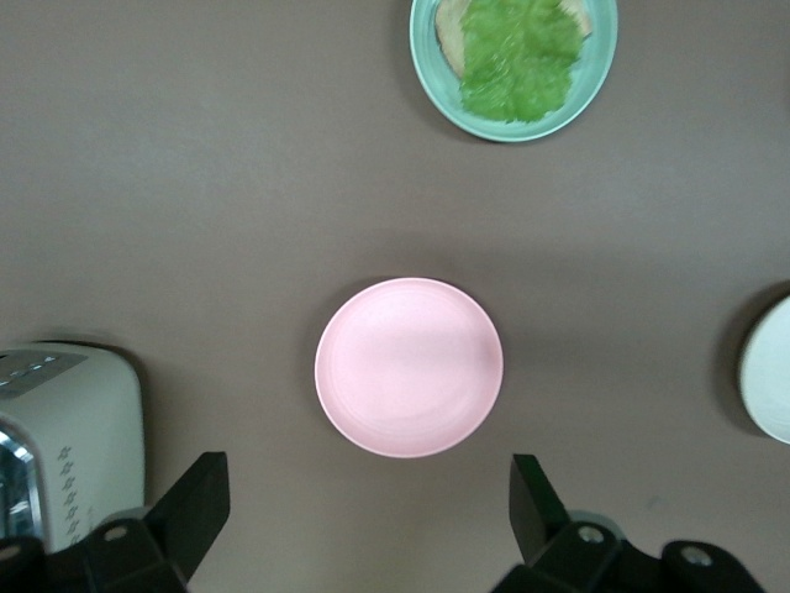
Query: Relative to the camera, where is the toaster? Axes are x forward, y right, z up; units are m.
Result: (0.380, -0.262, -0.125)
